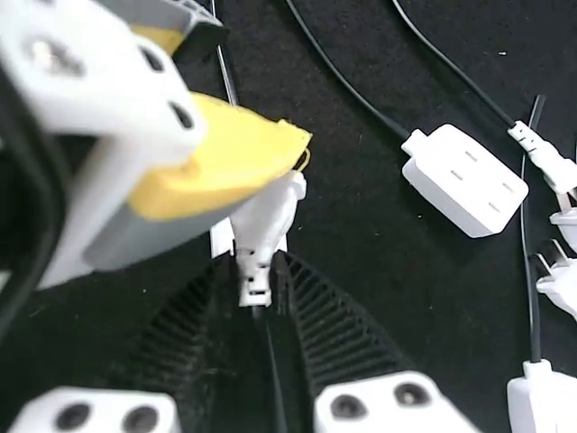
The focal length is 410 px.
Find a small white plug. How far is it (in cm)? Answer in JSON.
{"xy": [452, 170], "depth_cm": 18.0}
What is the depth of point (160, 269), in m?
0.17
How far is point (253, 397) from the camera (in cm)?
17.1
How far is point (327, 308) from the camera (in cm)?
10.2
